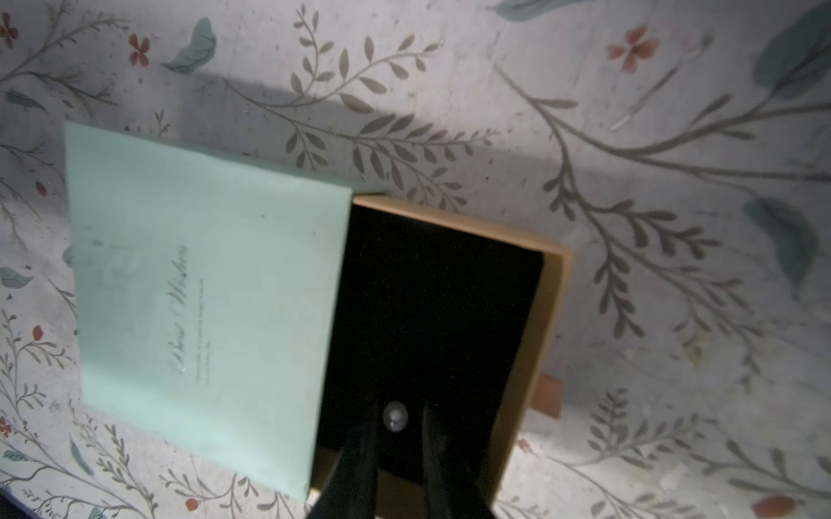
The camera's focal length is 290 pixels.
* **the mint box seen at (x=201, y=291) left-right relation to gripper:** left
* **forward distance from the fingertips along the gripper's pointing direction to the mint box seen at (x=201, y=291) (centimetres):** 1.4
